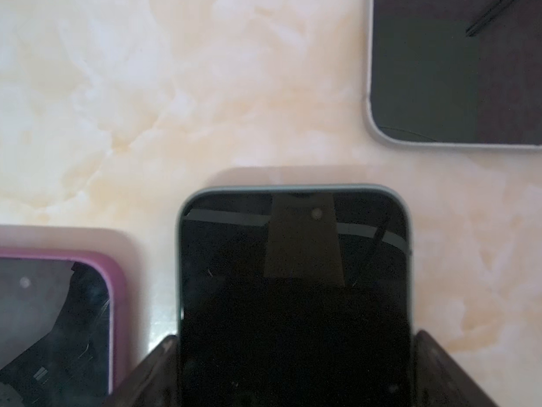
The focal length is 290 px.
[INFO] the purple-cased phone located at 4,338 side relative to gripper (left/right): Left.
